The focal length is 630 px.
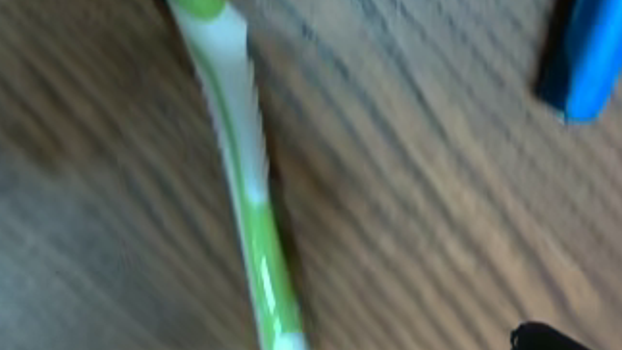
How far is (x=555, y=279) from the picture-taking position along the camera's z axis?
0.529 ft

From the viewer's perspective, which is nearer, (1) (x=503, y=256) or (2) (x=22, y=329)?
(2) (x=22, y=329)

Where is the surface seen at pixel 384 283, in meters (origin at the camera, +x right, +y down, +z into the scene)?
(0.016, 0.025, 0.149)

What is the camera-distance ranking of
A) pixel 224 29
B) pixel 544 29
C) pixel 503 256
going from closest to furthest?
pixel 224 29 < pixel 544 29 < pixel 503 256

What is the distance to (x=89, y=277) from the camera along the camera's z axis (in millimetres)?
129

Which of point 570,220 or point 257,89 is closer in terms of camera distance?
point 257,89

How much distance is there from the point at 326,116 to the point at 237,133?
0.062ft

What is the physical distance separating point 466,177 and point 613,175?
0.04m

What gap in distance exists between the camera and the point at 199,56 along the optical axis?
115mm

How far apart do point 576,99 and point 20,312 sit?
12.2cm

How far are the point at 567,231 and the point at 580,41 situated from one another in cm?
5.0

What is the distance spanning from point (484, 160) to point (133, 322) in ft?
0.28

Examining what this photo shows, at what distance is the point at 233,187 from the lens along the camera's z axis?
127 millimetres

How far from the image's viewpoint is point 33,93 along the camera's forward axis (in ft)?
0.36

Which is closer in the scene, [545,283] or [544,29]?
[544,29]

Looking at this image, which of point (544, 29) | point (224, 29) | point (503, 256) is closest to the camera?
point (224, 29)

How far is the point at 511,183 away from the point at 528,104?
19 mm

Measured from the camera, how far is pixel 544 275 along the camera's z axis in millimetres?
160

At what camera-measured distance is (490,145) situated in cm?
14.2

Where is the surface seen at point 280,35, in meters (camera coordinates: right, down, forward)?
(-0.006, -0.027, 0.120)

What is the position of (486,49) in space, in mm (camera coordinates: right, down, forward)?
(36, -26, 132)

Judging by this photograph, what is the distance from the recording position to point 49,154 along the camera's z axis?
0.12 metres

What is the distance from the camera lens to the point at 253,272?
0.443 feet
